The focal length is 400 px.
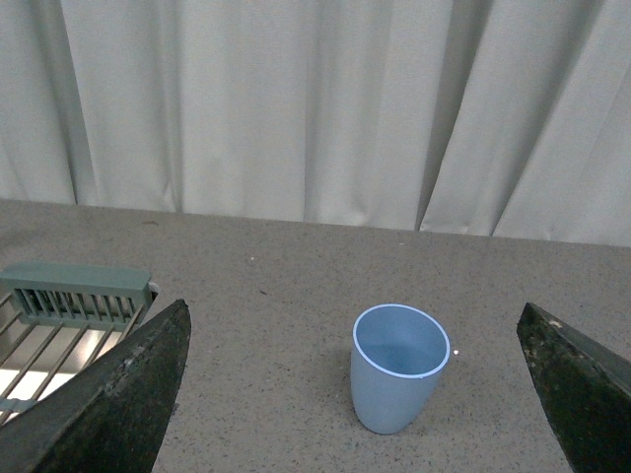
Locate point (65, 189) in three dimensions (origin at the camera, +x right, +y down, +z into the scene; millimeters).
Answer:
(-421, -89, 659)

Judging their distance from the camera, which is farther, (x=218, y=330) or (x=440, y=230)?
(x=440, y=230)

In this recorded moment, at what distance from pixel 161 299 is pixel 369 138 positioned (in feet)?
1.198

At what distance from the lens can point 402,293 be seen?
1.749 ft

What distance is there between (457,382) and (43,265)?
515 millimetres

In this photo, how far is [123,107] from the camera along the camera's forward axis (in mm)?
574

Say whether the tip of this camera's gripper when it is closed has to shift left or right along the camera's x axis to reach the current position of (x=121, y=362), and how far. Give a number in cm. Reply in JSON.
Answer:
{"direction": "left", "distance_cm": 4.6}

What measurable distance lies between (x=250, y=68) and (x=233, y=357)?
1.232 feet

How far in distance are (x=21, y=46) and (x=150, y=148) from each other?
0.665 ft

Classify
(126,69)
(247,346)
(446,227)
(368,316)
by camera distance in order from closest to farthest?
(368,316)
(247,346)
(126,69)
(446,227)

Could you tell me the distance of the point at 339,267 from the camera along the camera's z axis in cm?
57.1

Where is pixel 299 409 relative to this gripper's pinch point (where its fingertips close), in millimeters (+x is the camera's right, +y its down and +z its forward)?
(-24, 140, 278)

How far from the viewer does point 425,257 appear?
605 mm

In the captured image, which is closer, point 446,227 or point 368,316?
point 368,316

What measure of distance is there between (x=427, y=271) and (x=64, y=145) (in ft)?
1.961

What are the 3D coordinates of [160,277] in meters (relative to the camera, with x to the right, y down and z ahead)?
(-0.209, 0.047, 0.531)

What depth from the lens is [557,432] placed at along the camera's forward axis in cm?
8.5

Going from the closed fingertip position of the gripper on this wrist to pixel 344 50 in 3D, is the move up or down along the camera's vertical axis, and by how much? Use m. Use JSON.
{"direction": "up", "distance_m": 0.277}

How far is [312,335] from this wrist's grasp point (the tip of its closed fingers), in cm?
36.8

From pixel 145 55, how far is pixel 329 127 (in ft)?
0.902

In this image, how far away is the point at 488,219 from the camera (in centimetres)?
66.4

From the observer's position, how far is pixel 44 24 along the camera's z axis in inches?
20.94

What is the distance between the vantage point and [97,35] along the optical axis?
0.518 meters

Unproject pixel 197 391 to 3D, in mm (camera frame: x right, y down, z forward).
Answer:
(-116, 148, 389)

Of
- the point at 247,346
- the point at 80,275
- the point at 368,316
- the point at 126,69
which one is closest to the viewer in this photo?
the point at 368,316

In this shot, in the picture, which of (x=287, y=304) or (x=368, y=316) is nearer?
(x=368, y=316)

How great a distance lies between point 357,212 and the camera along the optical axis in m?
0.654
